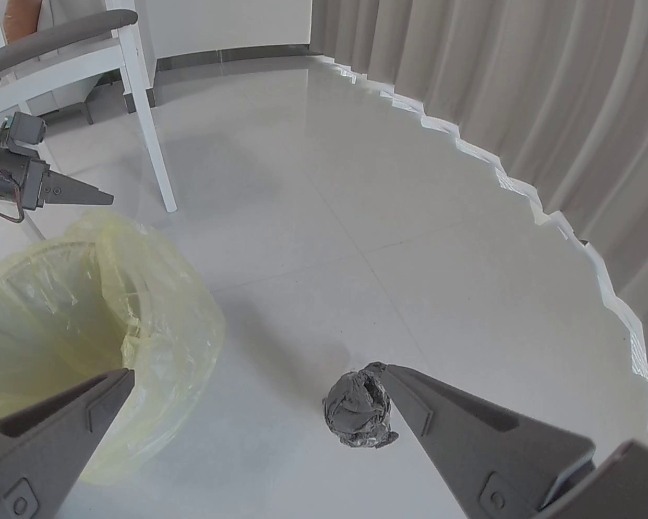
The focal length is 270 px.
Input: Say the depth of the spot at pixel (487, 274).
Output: 61.3 cm
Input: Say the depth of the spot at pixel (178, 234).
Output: 53.8 cm
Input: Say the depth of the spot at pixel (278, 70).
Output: 144.6 cm
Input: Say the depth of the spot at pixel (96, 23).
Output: 21.8 cm
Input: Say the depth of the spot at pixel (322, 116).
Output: 101.8 cm
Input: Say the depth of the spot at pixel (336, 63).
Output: 155.3 cm
